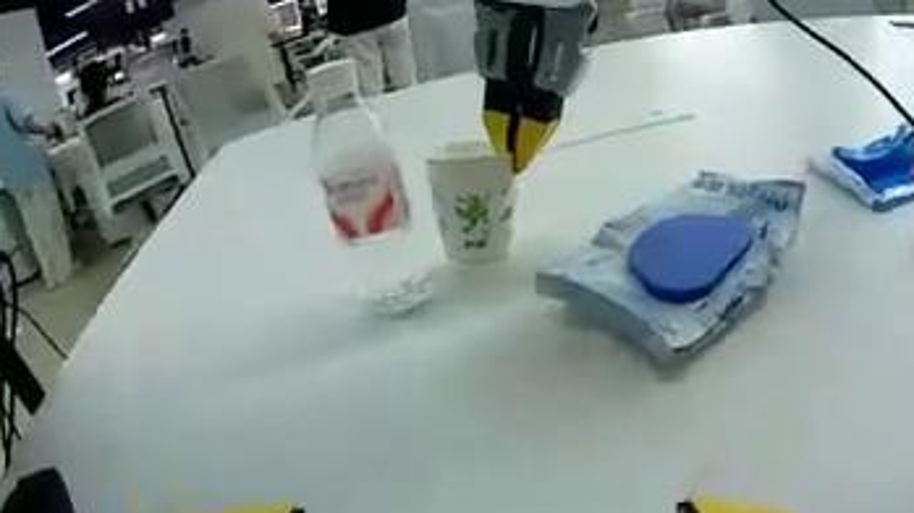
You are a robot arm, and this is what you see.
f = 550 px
Please report the distance between the lens and the paper cup.
37.9 cm from the camera.
How long would a straight line from the paper cup at (470, 179) to the blue disc at (679, 257) be?
Somewhere around 15.3 cm.
How long is the paper cup?
It measures roughly 8.8 cm.
From the camera, how far is the blue disc?
I'd estimate 35.6 cm.
What would you say the width of the paper cup is?
Around 5.8 cm across.
